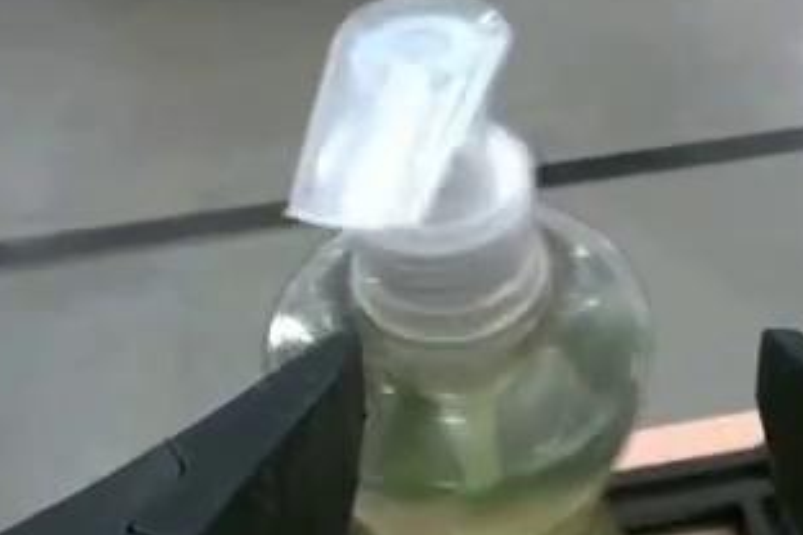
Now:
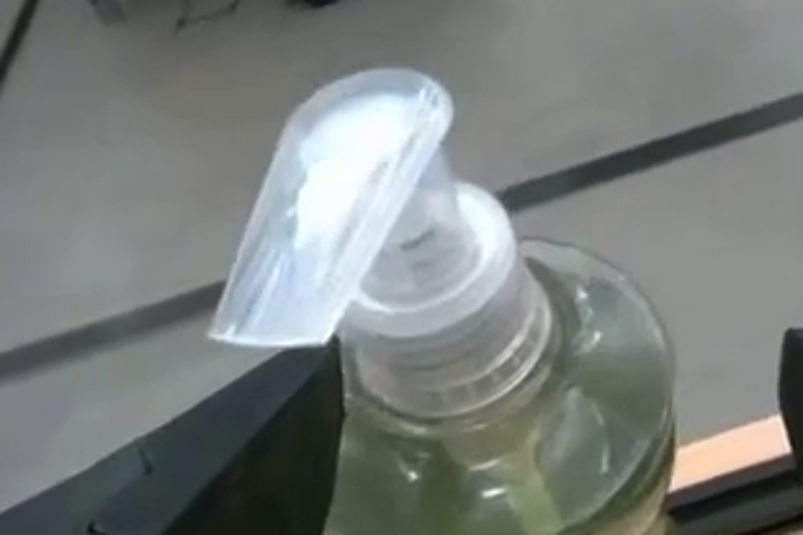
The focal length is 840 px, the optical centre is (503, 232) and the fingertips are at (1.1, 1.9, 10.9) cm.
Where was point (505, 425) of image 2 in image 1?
[480, 364]
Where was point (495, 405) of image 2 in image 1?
[475, 342]
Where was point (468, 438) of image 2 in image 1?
[441, 368]
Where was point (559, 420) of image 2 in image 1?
[532, 372]
